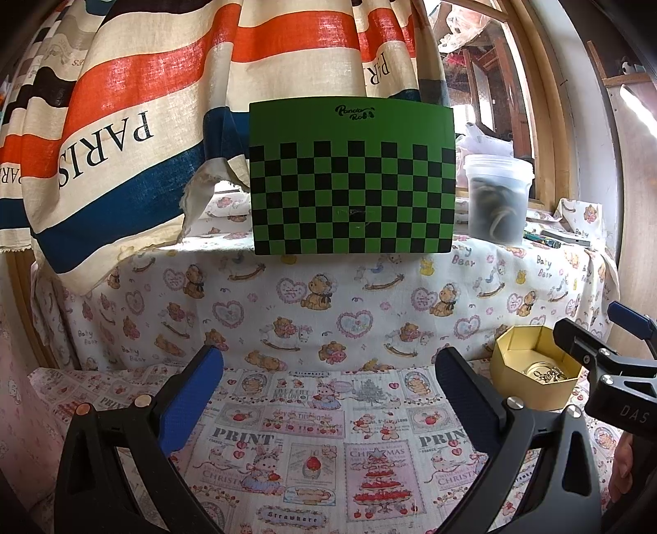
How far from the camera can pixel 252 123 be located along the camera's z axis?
0.547 feet

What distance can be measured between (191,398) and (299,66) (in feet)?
1.103

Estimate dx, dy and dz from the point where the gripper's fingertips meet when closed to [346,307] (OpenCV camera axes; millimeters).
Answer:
(19, -2, 111)

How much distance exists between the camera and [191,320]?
247 millimetres

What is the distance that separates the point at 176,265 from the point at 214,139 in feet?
0.437

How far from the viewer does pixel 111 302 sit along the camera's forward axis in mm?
239

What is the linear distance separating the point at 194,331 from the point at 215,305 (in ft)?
0.156

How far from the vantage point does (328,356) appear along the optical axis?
0.258m

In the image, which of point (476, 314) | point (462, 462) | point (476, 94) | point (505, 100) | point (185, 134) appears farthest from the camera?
point (476, 94)

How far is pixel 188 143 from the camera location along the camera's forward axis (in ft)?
0.694

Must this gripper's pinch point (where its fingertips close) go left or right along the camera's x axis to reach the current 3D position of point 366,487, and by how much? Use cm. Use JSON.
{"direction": "right", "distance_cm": 2.8}

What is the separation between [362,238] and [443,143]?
0.351 feet

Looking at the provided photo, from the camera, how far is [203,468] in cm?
13.1

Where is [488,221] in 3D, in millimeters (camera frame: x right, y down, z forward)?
(185, -61, 241)

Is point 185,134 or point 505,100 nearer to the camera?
point 185,134

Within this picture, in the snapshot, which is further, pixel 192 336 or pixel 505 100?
pixel 505 100

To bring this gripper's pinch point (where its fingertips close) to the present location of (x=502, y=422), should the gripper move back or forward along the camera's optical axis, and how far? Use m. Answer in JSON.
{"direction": "back", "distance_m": 0.078}

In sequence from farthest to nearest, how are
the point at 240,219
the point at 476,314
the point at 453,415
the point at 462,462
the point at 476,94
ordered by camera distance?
the point at 476,94 > the point at 240,219 > the point at 476,314 > the point at 453,415 > the point at 462,462

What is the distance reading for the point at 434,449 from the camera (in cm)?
15.3

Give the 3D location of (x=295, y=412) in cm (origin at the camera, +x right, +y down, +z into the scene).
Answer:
(-2.8, 12.4, 20.1)

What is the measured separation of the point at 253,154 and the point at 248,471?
0.241 m

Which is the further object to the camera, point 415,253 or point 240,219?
point 240,219

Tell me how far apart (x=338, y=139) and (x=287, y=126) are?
0.040 metres

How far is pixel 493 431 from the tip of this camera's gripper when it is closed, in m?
0.093

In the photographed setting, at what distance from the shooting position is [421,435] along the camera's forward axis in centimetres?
17.1

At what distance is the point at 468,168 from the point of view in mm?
249

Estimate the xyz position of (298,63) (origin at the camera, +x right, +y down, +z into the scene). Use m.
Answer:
(-0.034, -0.257, 0.227)
